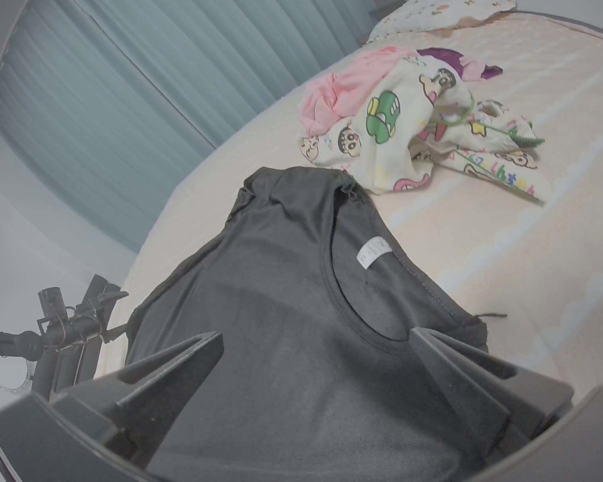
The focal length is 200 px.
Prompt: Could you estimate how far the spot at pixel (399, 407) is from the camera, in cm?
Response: 10.1

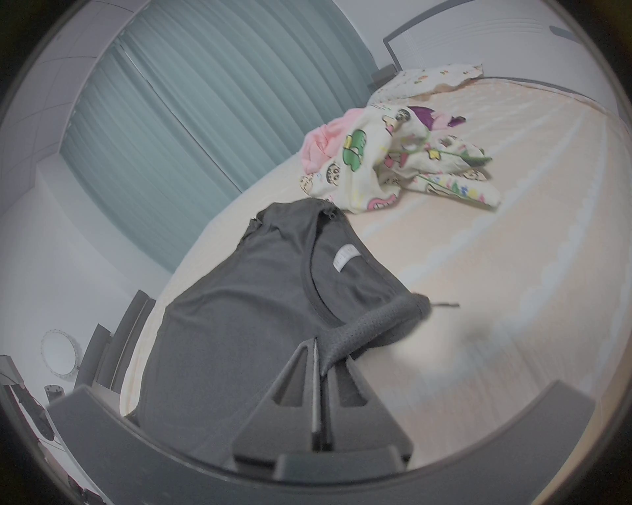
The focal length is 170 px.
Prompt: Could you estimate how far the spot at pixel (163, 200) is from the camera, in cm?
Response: 139.5

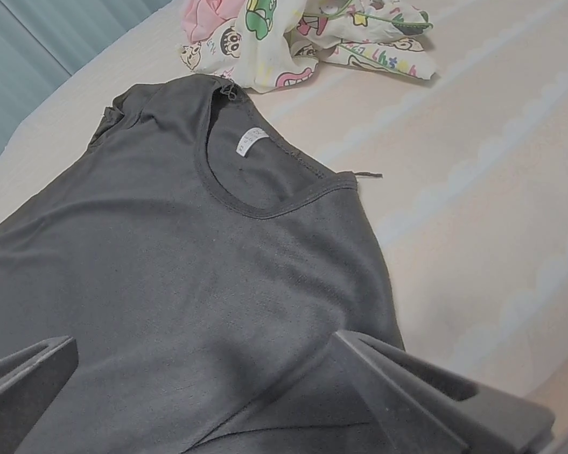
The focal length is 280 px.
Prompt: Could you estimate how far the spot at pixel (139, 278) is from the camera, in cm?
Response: 20.1

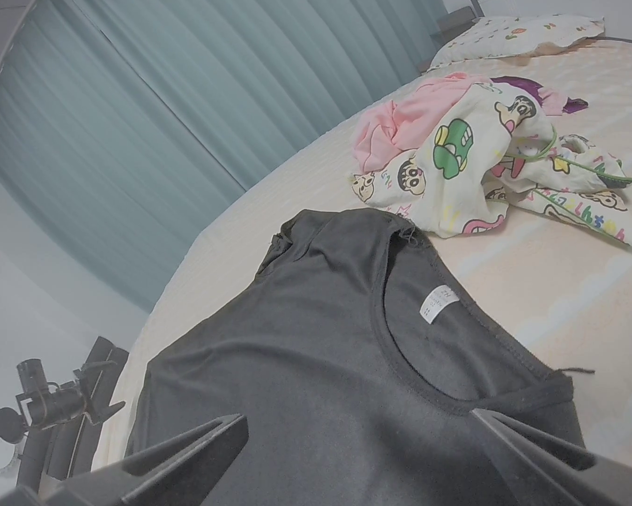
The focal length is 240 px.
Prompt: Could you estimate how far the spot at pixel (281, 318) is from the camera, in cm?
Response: 27.8

